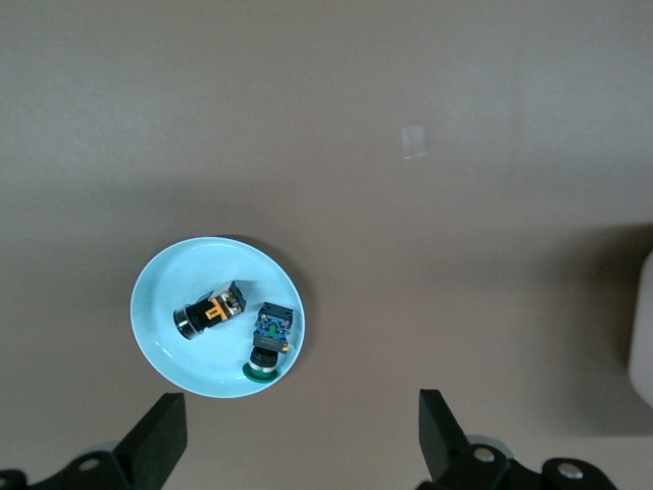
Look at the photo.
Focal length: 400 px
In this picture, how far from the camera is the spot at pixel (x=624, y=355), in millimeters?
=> approx. 437 mm
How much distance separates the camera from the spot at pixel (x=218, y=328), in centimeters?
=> approx. 43.9 cm
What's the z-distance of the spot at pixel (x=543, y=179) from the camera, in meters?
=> approx. 0.391 m
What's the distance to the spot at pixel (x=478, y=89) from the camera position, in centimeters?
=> approx. 37.1 cm
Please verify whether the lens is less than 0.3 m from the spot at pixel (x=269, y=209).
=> no
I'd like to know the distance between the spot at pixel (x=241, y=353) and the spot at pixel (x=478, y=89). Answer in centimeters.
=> approx. 36.8 cm
